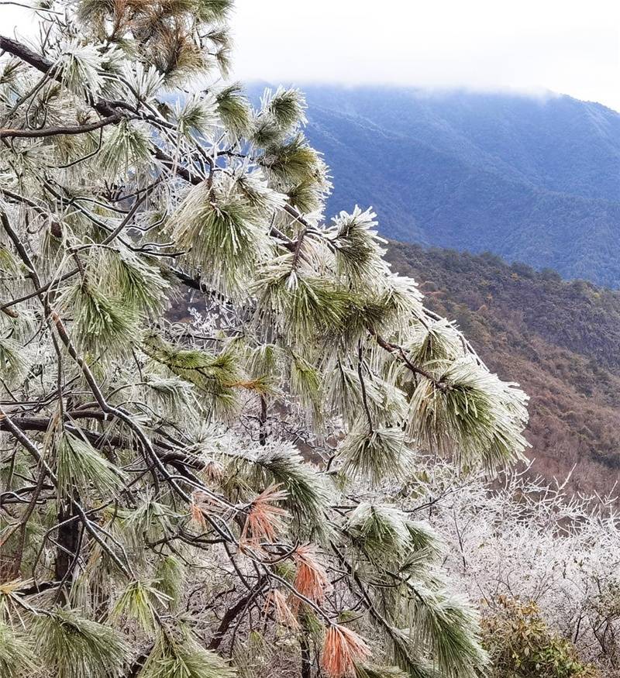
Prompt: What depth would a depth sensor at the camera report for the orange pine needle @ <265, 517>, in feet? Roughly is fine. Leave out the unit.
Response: 6

